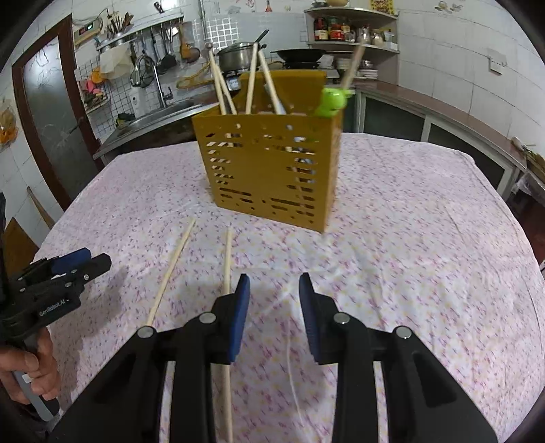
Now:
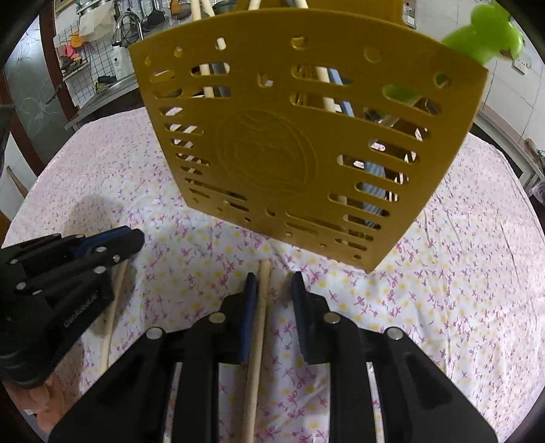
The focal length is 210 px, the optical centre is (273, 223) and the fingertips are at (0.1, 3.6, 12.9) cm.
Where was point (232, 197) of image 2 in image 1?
[244, 195]
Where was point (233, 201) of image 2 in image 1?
[244, 197]
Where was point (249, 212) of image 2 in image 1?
[253, 203]
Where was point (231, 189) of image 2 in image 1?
[243, 191]
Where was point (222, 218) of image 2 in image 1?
[238, 211]
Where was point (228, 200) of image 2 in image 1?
[241, 197]
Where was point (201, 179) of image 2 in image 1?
[228, 187]
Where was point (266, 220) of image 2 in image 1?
[261, 206]
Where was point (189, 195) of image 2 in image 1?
[219, 198]
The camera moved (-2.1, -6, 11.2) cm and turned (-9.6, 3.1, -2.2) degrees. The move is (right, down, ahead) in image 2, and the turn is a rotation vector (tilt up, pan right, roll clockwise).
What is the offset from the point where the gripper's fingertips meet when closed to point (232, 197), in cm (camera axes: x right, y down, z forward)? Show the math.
Same point in image 1: (244, 195)
Lens distortion: small
With the camera's turn undone = (244, 195) rotated by (9.6, -3.1, 2.2) degrees = (233, 156)
Disparity in y = 156 - 197 = -41 px
Pixels from centre = 156 - 223 = -67 px
Depth = (focal length · move down - pixels from centre · move ahead) / disparity = (210 · (-6) - (-67) · 11.2) / (-41) = (-1260 - (-750.4)) / (-41) = -509.6 / (-41) = 12.4 cm
Right of the camera = (x - centre x) · depth / focal length = (232 - 273) · 12.4 / 210 = -2.4 cm
Down from the camera = (y - centre y) · depth / focal length = (197 - 223) · 12.4 / 210 = -1.5 cm
Offset = (right, down, depth) - fingertips = (-2.4, -1.5, 12.4) - (0.1, 3.6, 12.9) = (-2.5, -5.1, -0.5) cm
Would closing now pinch that exact spot? no
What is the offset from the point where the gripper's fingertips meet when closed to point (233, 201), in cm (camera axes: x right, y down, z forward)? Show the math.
Same point in image 1: (244, 197)
Lens distortion: small
With the camera's turn undone = (244, 197) rotated by (9.6, -3.1, 2.2) degrees = (233, 158)
Disparity in y = 158 - 201 = -43 px
Pixels from centre = 158 - 223 = -65 px
Depth = (focal length · move down - pixels from centre · move ahead) / disparity = (210 · (-6) - (-65) · 11.2) / (-43) = (-1260 - (-728)) / (-43) = -532 / (-43) = 12.4 cm
Right of the camera = (x - centre x) · depth / focal length = (233 - 273) · 12.4 / 210 = -2.4 cm
Down from the camera = (y - centre y) · depth / focal length = (201 - 223) · 12.4 / 210 = -1.3 cm
Offset = (right, down, depth) - fingertips = (-2.4, -1.3, 12.4) - (0.1, 3.6, 12.9) = (-2.5, -4.9, -0.5) cm
Would closing now pinch that exact spot? no
